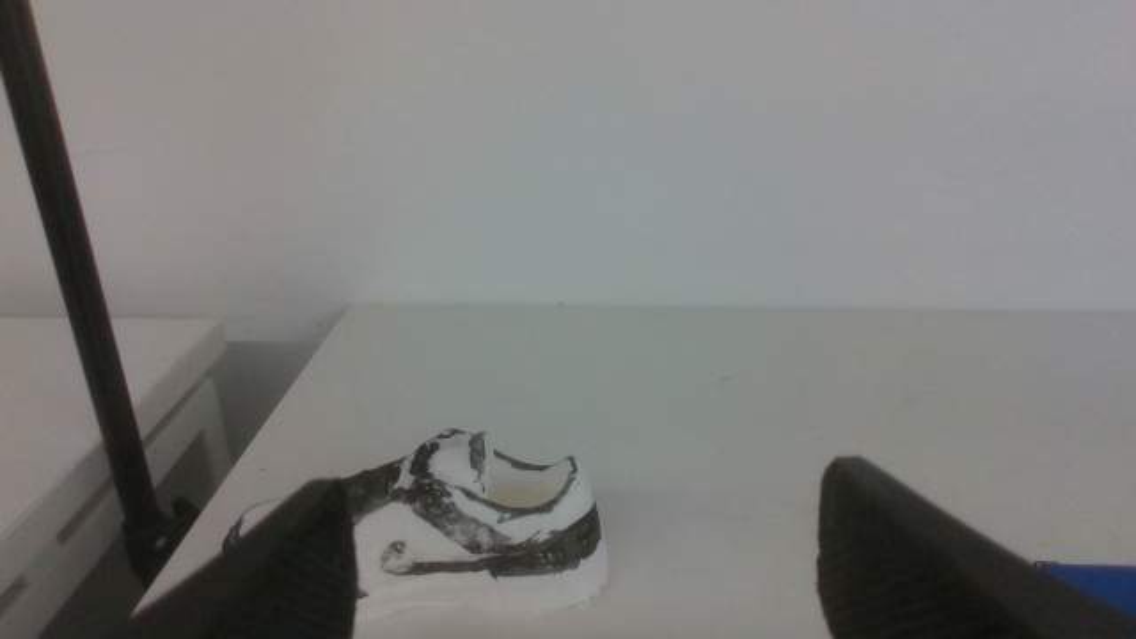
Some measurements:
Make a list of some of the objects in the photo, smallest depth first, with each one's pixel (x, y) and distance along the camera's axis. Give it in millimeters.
- black and white shoe: [457, 520]; 350 mm
- black metal pole: [27, 86]; 403 mm
- white table: [59, 506]; 449 mm
- white table: [705, 439]; 490 mm

